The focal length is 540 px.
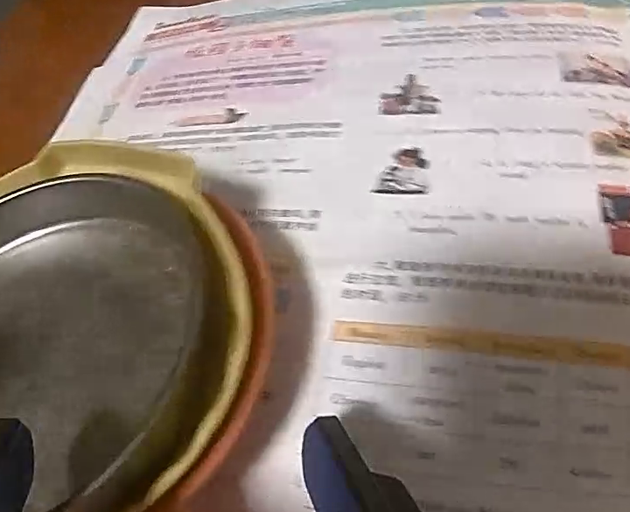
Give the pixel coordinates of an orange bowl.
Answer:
(262, 323)

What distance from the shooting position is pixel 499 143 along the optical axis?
18.3 cm

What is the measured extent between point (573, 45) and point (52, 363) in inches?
9.26

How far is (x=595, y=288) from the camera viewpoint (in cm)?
14.5

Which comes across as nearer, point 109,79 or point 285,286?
point 285,286

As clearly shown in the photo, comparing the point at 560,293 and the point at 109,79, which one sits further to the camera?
the point at 109,79

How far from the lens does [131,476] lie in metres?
0.106

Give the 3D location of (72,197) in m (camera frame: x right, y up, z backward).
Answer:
(-0.081, 0.021, -0.167)

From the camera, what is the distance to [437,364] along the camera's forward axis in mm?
145

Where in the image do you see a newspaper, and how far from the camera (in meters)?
[483, 200], 0.171 meters

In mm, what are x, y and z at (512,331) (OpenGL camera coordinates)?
(57, -20, -144)

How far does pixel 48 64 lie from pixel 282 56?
0.603 feet

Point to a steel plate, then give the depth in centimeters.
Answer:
(73,307), 15.1 centimeters

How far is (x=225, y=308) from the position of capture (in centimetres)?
13.1

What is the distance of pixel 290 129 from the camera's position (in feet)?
0.700

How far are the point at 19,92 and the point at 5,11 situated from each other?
0.605m

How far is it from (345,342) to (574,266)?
0.075 m

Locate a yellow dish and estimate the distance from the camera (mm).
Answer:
(125, 163), 170 mm

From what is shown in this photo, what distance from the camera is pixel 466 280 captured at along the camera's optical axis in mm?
157

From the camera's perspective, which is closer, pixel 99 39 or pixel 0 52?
pixel 99 39

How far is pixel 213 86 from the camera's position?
245mm
